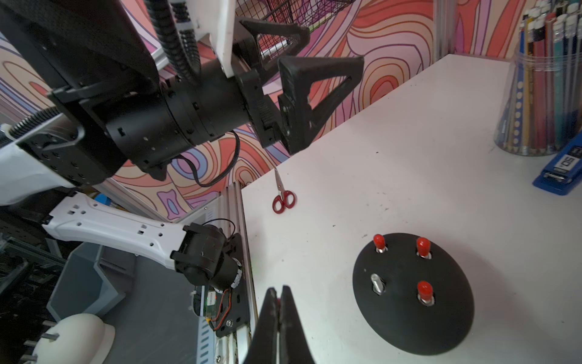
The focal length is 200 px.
What's the depth of pixel (168,37) in this frame, in centimeters? Round it.
approximately 11 centimetres
Find which of pixel (171,61) and pixel (204,268) lies farther from the camera.
pixel (204,268)
what is distance of pixel (100,206) to the camera
[centimeters] Round it.
approximately 34 centimetres
Could you estimate how far pixel (389,291) is from the camera, in centimeters? Round it.
approximately 21 centimetres
Work out how far pixel (441,79) is from the camera's viewpoint. [centimeters] Round it.
approximately 53 centimetres
